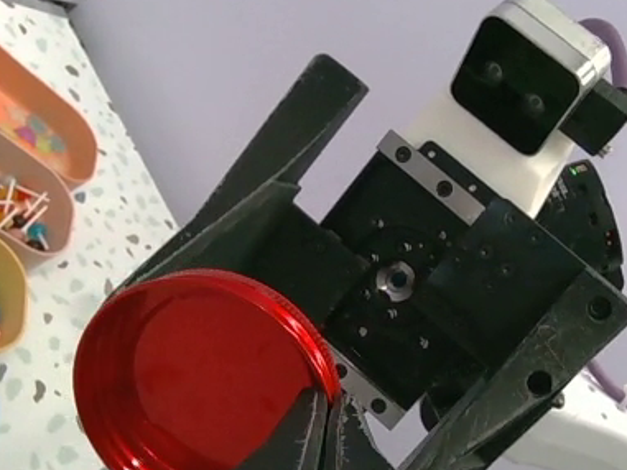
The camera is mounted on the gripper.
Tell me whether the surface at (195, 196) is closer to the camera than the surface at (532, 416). no
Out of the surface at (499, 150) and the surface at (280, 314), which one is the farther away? surface at (499, 150)
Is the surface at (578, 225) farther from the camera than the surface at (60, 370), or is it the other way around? surface at (60, 370)
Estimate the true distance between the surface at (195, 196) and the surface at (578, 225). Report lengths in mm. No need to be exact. 642
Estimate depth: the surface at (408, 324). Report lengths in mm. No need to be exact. 243
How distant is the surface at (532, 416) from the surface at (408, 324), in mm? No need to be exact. 61
